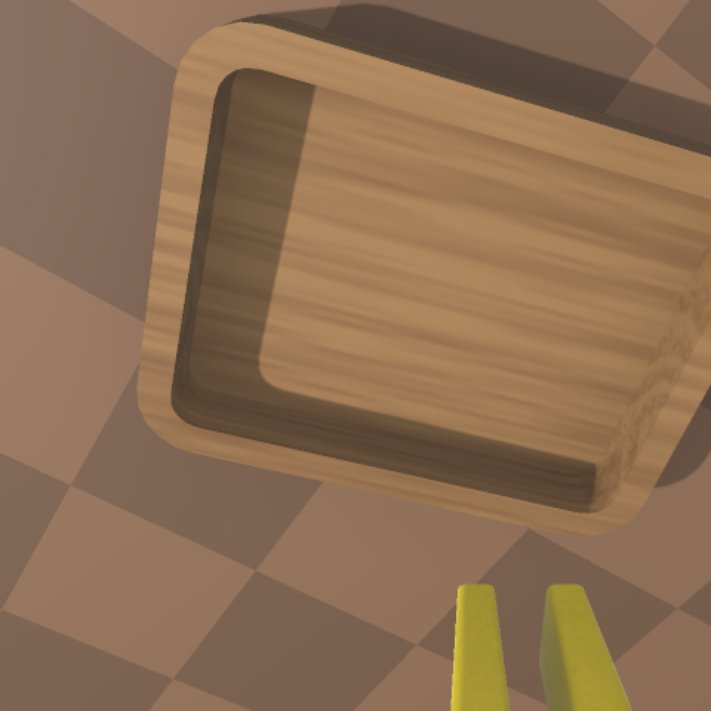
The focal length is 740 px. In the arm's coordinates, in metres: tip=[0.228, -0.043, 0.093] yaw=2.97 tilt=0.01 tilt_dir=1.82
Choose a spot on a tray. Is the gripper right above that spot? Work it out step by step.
Tray: pixel (439, 279)
Going straight down, the gripper lands at: (469, 335)
Gap right in the image ≈ -0.007 m
Gap up in the image ≈ 0.014 m
Image right, in the arm's axes = (cos(yaw), sin(yaw)) = (cos(2.97), sin(2.97)) = (-0.985, 0.171)
Image up, in the arm's axes = (-sin(yaw), cos(yaw)) = (-0.171, -0.985)
Move = gap right × image right + gap up × image up = -0.007 × (-0.985, 0.171) + 0.014 × (-0.171, -0.985) = (0.005, -0.015) m
Goal = tip + move = (0.228, -0.043) + (0.005, -0.015) = (0.233, -0.058) m
Length of the move = √(0.005² + (-0.015)²) = 0.016 m
Lined up (within 0.02 m)? 0.016 < 0.02, so yes
